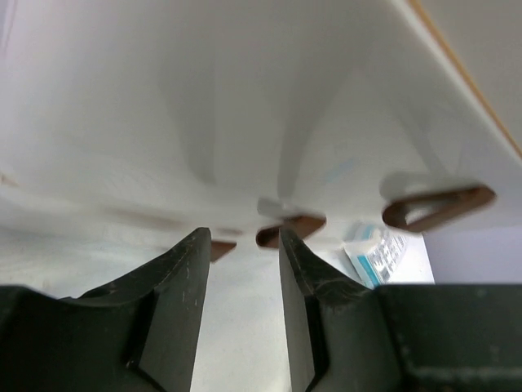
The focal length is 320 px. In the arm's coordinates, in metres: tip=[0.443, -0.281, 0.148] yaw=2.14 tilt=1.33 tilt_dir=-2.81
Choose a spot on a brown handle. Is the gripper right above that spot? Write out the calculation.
Brown handle: pixel (457, 203)
Going straight down, the gripper lands at: (131, 263)
Offset right in the picture ≈ 0.033 m
Offset up in the picture ≈ 0.003 m
Picture right, in the arm's axes = (cos(yaw), sin(yaw)) = (cos(2.14), sin(2.14)) = (-0.539, 0.842)
Picture up, in the arm's axes = (-sin(yaw), cos(yaw)) = (-0.842, -0.539)
Move = offset right * picture right + offset up * picture up = 0.033 * (-0.539, 0.842) + 0.003 * (-0.842, -0.539) = (-0.020, 0.026) m
New position = tip + move = (0.443, -0.281) + (-0.020, 0.026) = (0.423, -0.255) m
Distance to move = sqrt((-0.020)^2 + 0.026^2) = 0.033 m
Lined up (within 0.02 m)? 0.033 >= 0.02, so no
